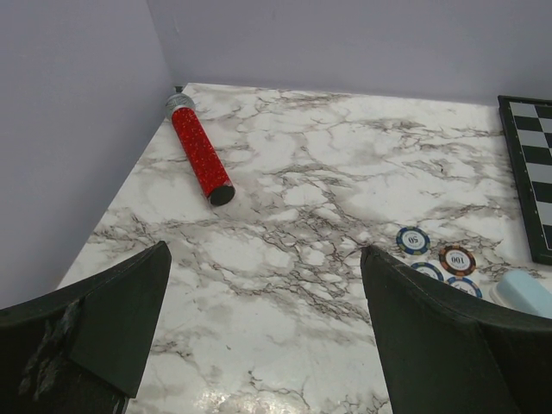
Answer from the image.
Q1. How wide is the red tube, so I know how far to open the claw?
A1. roughly 38 millimetres

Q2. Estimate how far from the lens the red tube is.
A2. roughly 438 millimetres

